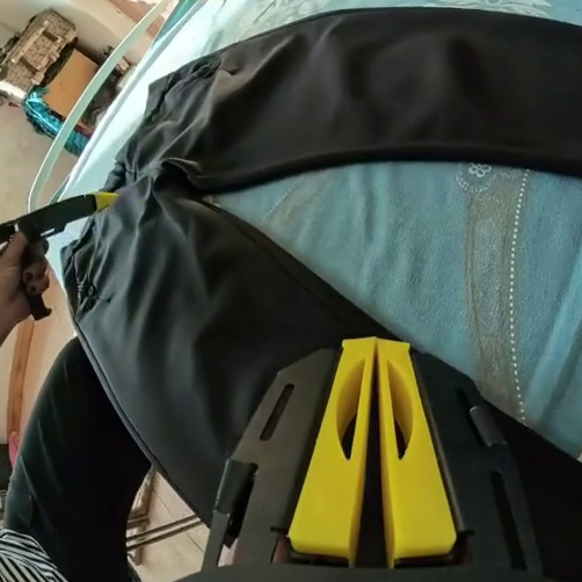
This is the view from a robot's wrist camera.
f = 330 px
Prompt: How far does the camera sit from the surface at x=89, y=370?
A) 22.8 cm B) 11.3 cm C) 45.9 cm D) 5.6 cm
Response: C) 45.9 cm

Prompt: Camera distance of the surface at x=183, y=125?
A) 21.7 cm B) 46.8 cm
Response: B) 46.8 cm

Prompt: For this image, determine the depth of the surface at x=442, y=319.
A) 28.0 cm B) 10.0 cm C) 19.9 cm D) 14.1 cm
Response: C) 19.9 cm

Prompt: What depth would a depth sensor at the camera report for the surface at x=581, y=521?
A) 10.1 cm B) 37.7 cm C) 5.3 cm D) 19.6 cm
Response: A) 10.1 cm

